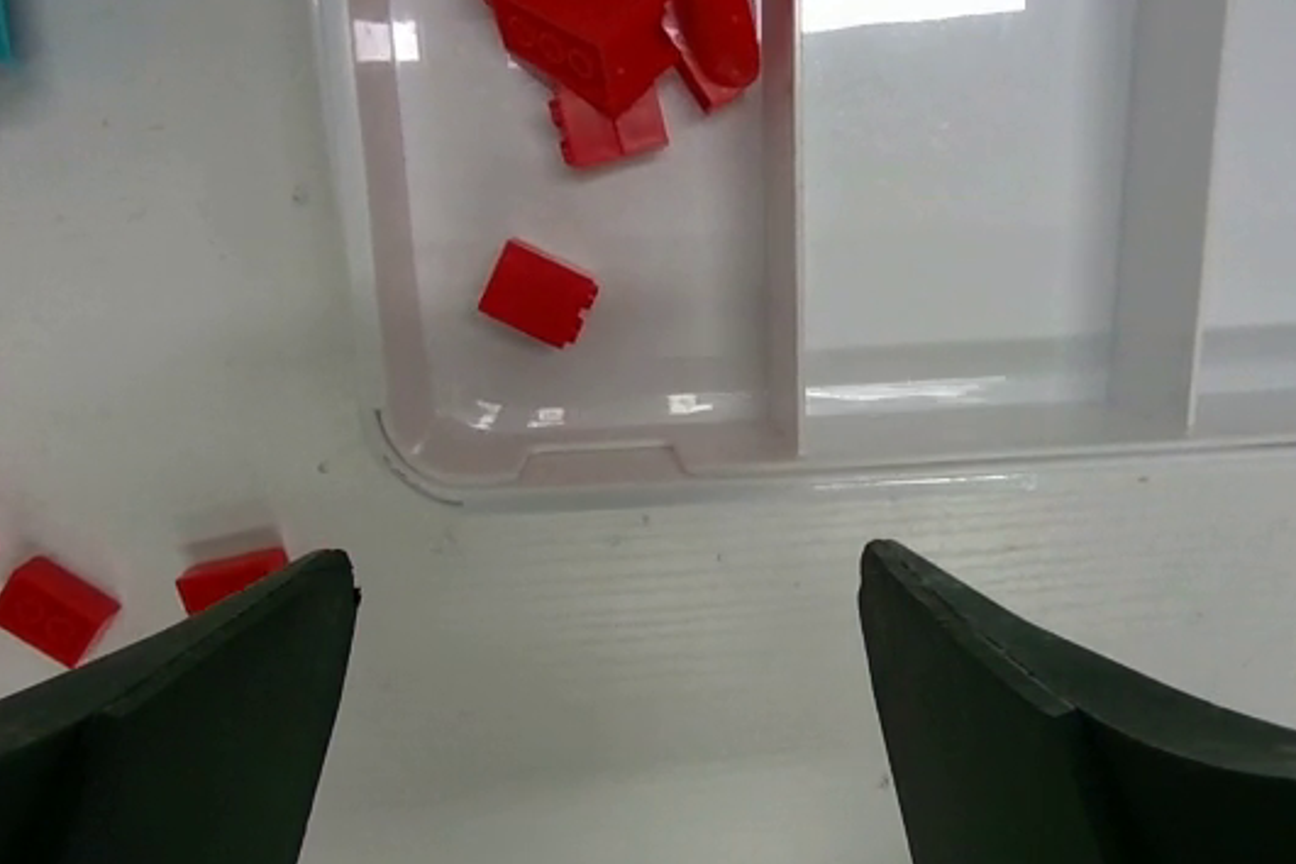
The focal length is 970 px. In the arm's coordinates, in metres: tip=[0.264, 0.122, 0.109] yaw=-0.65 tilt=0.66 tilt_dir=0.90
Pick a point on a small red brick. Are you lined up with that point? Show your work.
Small red brick: at (45, 604)
Spot straight below the gripper: (611, 493)
Offset right in the picture ≈ -0.137 m
Offset up in the picture ≈ -0.034 m
Picture right, in the arm's axes = (cos(yaw), sin(yaw)) = (cos(-0.65), sin(-0.65)) = (0.796, -0.605)
Picture up, in the arm's axes = (-sin(yaw), cos(yaw)) = (0.605, 0.796)
Move = offset right × picture right + offset up × picture up = -0.137 × (0.796, -0.605) + (-0.034) × (0.605, 0.796) = (-0.130, 0.056) m
Target = tip + move = (0.264, 0.122) + (-0.130, 0.056) = (0.134, 0.178) m
Length of the move = √((-0.130)² + 0.056²) = 0.142 m
Lined up (within 0.02 m)? 0.142 ≥ 0.02, so no
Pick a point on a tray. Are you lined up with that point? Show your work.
Tray: at (1055, 191)
Spot straight below the gripper: (611, 493)
Offset right in the picture ≈ 0.098 m
Offset up in the picture ≈ 0.057 m
Picture right, in the arm's axes = (cos(yaw), sin(yaw)) = (cos(-0.65), sin(-0.65)) = (0.796, -0.605)
Picture up, in the arm's axes = (-sin(yaw), cos(yaw)) = (0.605, 0.796)
Move = offset right × picture right + offset up × picture up = 0.098 × (0.796, -0.605) + 0.057 × (0.605, 0.796) = (0.112, -0.014) m
Target = tip + move = (0.264, 0.122) + (0.112, -0.014) = (0.376, 0.108) m
Length of the move = √(0.112² + (-0.014)²) = 0.113 m
Lined up (within 0.02 m)? 0.113 ≥ 0.02, so no
